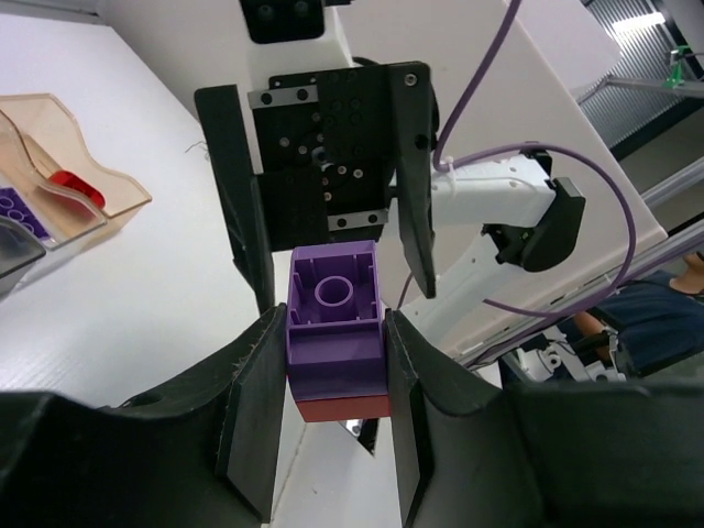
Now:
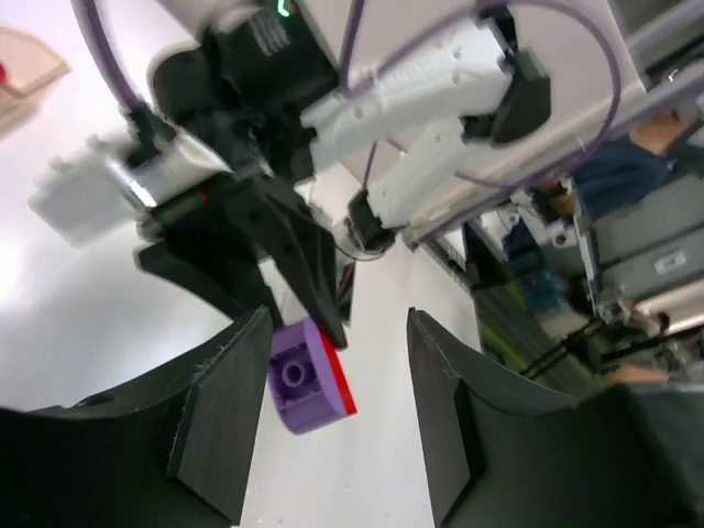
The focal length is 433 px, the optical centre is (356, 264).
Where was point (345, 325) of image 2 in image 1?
[370, 454]
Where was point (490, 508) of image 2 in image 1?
on the gripper
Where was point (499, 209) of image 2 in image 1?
[539, 351]
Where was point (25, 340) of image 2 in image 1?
hidden
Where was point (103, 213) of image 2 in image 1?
moved
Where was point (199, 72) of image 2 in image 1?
moved
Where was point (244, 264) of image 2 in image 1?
hidden
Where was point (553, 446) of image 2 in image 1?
on the gripper
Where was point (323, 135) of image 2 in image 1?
hidden
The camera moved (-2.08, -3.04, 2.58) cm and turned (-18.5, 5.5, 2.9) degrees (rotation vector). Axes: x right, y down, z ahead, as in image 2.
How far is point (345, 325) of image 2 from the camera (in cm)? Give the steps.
Same point in image 1: (370, 454)
Lens distortion: small
With the camera's turn undone = (370, 454) rotated by (18.5, -5.5, -2.9) degrees = (334, 304)
Disparity in y = 304 - 325 = -21 px
Pixels from centre = 304 - 264 = 40 px
Depth = (focal length × move down - pixels from centre × move ahead) / disparity = (433 × (-3.04) - 40 × 2.58) / (-21) = (-1316.32 - 103.2) / (-21) = -1419.52 / (-21) = 67.6 cm
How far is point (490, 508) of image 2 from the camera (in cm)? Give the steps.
Same point in image 1: it moves with the camera, so can't triangulate
Depth ≈ 6.8 cm
